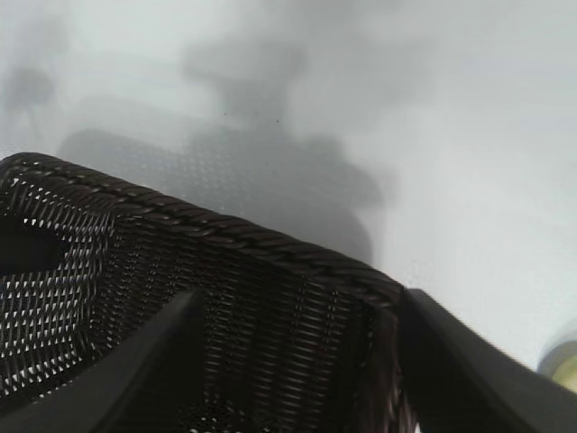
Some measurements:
Operator: Work out whether the spot at pixel (265, 378) or the spot at pixel (284, 244) is the more distant one.
Robot: spot at pixel (265, 378)
Operator: Quick one: depth of the spot at pixel (75, 153)? In centimetres, please. Number only.
Robot: 39.2
Operator: Compute the depth of the spot at pixel (160, 69) in camera coordinates. In centimetres, please. Number only.
Robot: 37.4
Operator: how far away is the spot at pixel (233, 34) from the spot at pixel (75, 153)
In centimetres, please. Number only.
Robot: 16.5
Operator: Say the depth of the spot at pixel (233, 34). In centimetres, please. Number only.
Robot: 35.9
Operator: Does the spot at pixel (395, 174) lie beyond 20 cm of the camera? Write 1 for yes and 0 for no.
Robot: 1
Operator: what is distance between the spot at pixel (395, 174) and the spot at pixel (160, 69)
In centimetres, please. Number only.
Robot: 20.6
